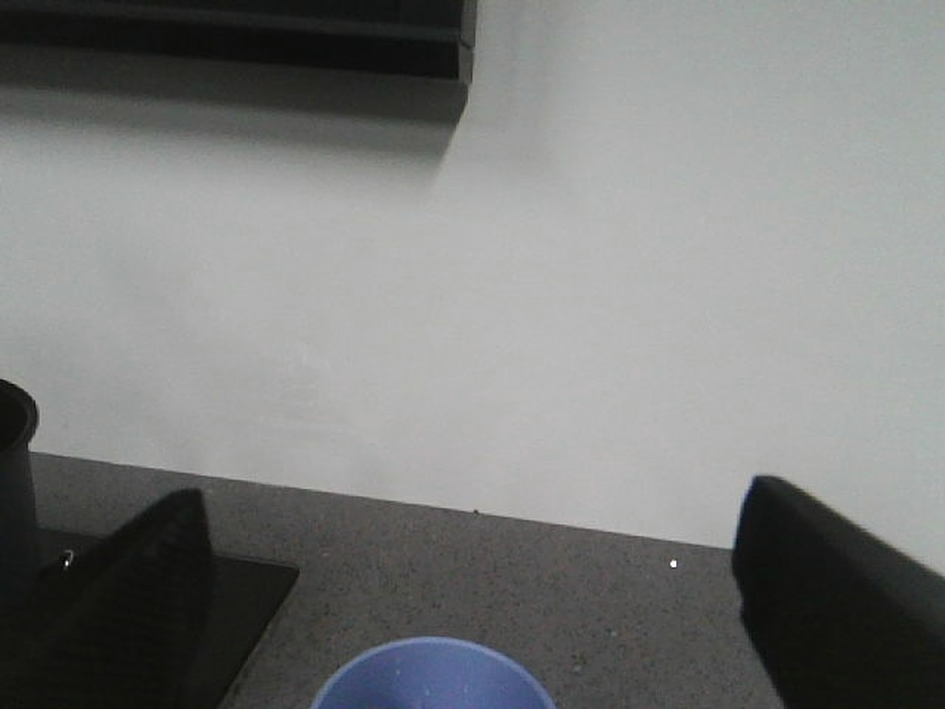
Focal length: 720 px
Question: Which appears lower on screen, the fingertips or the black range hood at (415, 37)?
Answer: The fingertips

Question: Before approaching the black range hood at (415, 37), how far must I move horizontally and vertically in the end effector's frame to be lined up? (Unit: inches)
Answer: Left 1.2in and up 3.4in

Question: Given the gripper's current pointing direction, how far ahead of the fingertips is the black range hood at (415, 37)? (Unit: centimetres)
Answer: 33.4cm

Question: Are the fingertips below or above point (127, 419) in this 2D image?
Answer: Below

